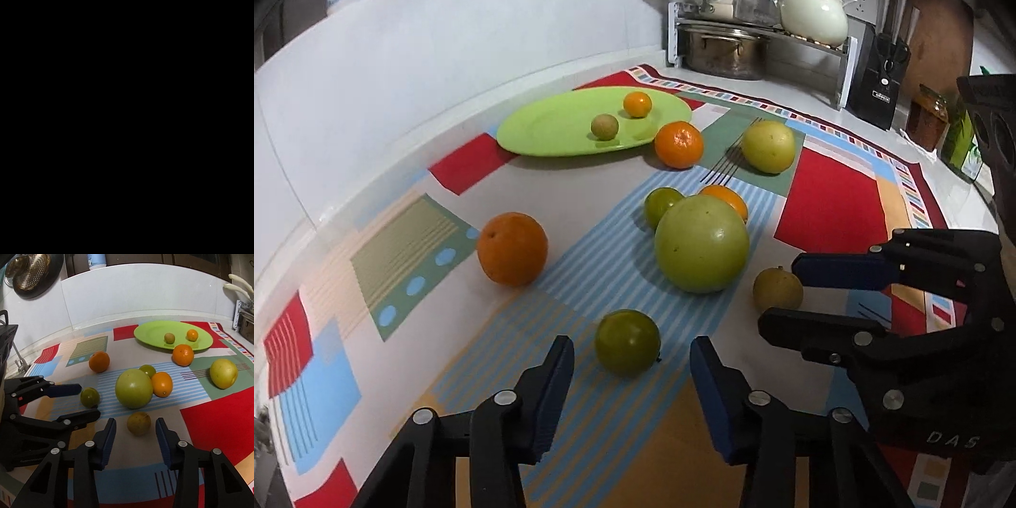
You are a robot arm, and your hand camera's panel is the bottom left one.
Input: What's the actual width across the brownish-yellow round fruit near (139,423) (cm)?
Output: About 2.6 cm.
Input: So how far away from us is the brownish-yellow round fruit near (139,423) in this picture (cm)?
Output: About 11.8 cm.
